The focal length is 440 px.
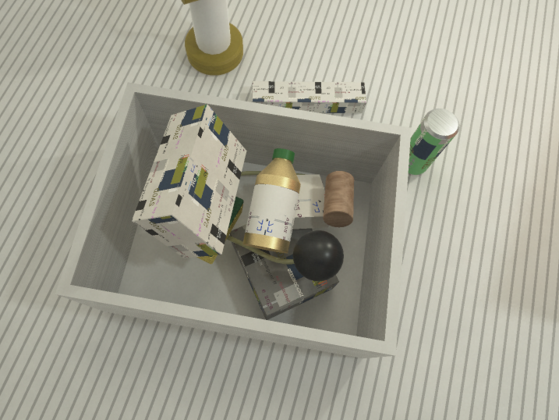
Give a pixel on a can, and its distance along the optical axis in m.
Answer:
[431,139], 0.651 m

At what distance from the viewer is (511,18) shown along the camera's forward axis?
35.17 inches

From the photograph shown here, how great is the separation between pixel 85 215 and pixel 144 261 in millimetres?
172

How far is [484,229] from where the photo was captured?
0.73m

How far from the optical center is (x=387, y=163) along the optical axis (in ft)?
2.14

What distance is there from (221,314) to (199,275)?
192 millimetres

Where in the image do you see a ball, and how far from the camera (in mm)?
[318,255], 542 mm

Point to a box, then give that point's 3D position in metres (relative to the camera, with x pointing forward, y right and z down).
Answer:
(312, 95), at (0.770, 0.058, -0.202)

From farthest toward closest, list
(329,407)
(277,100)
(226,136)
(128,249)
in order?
(277,100)
(128,249)
(329,407)
(226,136)

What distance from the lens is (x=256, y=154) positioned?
28.45 inches

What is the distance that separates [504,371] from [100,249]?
61.2 centimetres

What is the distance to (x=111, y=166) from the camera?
57.0 cm

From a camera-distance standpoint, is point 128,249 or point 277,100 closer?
point 128,249

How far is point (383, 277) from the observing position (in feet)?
1.82

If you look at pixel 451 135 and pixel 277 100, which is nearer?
pixel 451 135

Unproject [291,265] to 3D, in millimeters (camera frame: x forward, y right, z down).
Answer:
(634, 17, 80)

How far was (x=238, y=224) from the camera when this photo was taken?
718 mm

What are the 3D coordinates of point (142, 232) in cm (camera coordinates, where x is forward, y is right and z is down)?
(70.7, -22.4, 3.6)

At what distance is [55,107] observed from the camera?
2.566 ft

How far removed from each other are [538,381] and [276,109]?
0.56m
